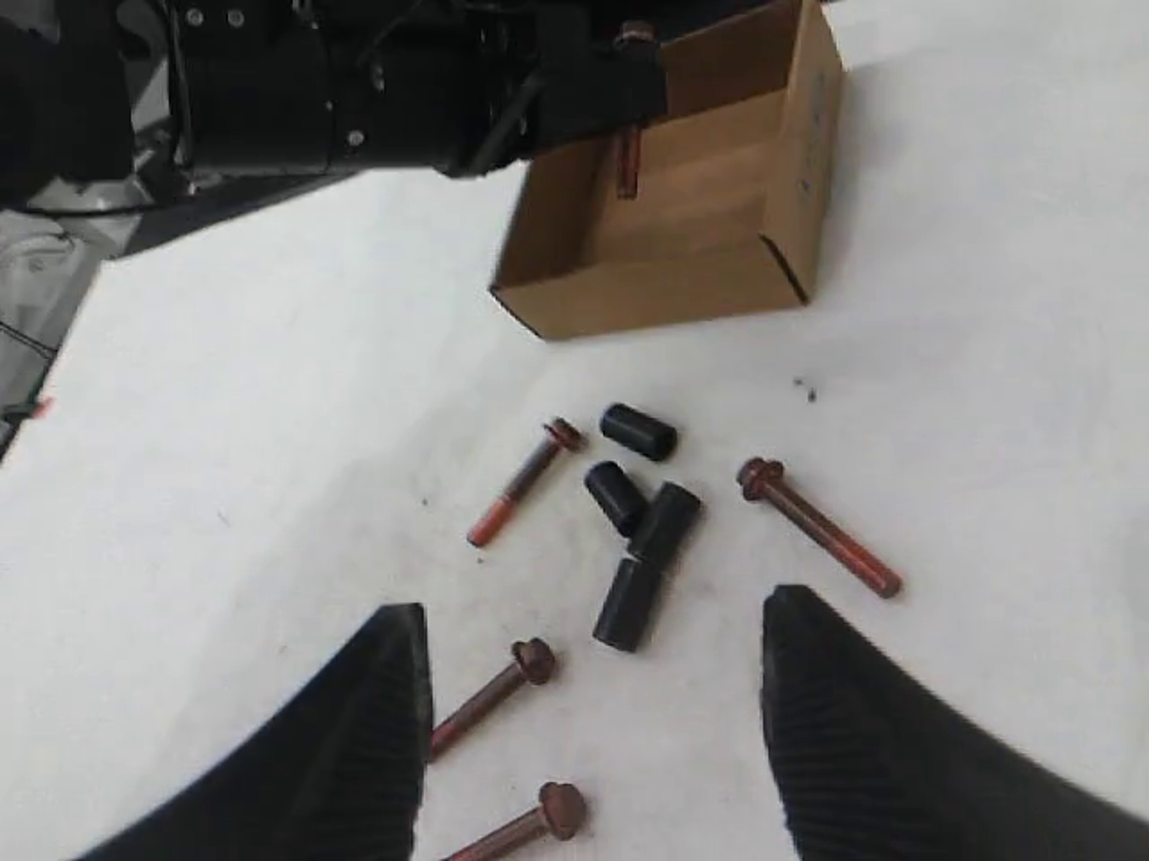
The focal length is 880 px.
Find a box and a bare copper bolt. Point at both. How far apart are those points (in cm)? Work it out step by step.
Box: at (772, 54), depth ≈ 46.4 cm
Bare copper bolt: at (760, 476), depth ≈ 34.1 cm
Offset across the image ≈ 21.2 cm
Depth offset = 46.4 - 34.1 = 12.3 cm
Straight-line distance = √(offset across the image² + depth offset²) = √(21.2² + 12.3²) = 24.5 cm
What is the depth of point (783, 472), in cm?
35.1
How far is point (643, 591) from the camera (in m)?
0.346
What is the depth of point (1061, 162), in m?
0.355
